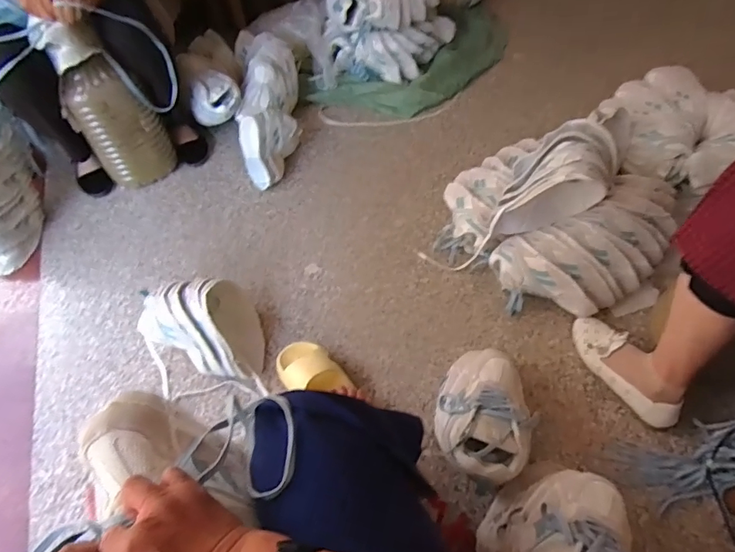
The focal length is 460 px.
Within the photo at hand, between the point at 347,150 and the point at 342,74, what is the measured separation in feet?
0.952

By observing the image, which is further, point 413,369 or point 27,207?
point 27,207

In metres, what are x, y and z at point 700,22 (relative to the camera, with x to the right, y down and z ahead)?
(1.181, -0.898, 1.649)

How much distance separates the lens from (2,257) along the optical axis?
3.651ft

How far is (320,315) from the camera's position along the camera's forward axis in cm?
102.8

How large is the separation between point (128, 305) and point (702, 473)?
1175 millimetres

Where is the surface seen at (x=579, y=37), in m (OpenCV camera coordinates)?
(0.745, -0.840, 1.636)

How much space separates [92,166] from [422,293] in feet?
3.061

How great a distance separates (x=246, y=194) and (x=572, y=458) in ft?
3.165

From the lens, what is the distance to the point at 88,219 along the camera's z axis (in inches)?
46.76

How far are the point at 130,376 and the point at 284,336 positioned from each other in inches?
13.17

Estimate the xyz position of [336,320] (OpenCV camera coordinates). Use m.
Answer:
(-0.069, 0.097, 1.020)

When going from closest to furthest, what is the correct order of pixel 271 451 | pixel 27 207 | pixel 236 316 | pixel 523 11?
1. pixel 271 451
2. pixel 236 316
3. pixel 27 207
4. pixel 523 11

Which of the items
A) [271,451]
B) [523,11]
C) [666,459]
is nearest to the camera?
[271,451]

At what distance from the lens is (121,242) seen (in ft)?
3.800

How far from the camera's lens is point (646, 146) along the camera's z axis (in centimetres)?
107.8

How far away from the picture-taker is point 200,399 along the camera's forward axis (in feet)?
3.071

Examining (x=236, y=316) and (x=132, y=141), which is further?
(x=132, y=141)

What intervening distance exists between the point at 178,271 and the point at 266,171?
0.343 metres

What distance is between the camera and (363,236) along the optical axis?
1138 mm

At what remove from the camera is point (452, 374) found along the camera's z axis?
874mm

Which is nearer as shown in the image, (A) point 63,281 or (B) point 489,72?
(A) point 63,281

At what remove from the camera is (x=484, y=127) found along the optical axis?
1.350 meters
